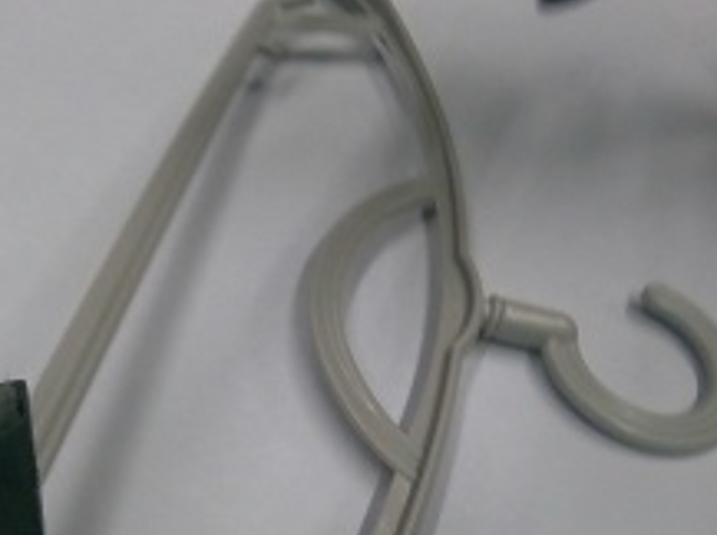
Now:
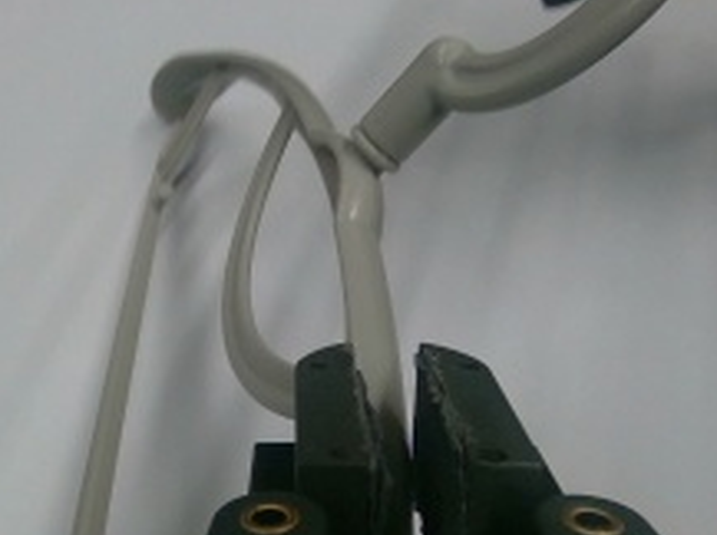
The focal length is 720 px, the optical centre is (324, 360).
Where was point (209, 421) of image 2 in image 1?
[160, 283]
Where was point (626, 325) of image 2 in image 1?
[621, 255]
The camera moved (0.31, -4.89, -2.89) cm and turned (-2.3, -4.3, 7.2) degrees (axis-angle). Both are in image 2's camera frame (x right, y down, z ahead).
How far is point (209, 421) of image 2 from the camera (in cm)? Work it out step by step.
Match in image 1: (160, 283)
Lens distortion: small
Corrected for the turn = (160, 283) rotated by (2.3, 4.3, -7.2) degrees = (205, 273)
Disparity in y = 273 - 421 = -148 px
Pixels from centre = 273 - 360 = -87 px
Depth = (focal length * move down - pixels from centre * move ahead) / disparity = (720 * (-4.89) - (-87) * (-2.89)) / (-148) = (-3520.8 - 251.43) / (-148) = -3772.23 / (-148) = 25.5 cm
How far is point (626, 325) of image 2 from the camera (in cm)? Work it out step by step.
Match in image 1: (621, 255)
Lens distortion: small
Corrected for the turn = (621, 255) rotated by (2.3, 4.3, -7.2) degrees = (671, 180)
Disparity in y = 180 - 325 = -145 px
Pixels from centre = 180 - 360 = -180 px
Depth = (focal length * move down - pixels from centre * move ahead) / disparity = (720 * (-4.89) - (-180) * (-2.89)) / (-145) = (-3520.8 - 520.2) / (-145) = -4041 / (-145) = 27.9 cm
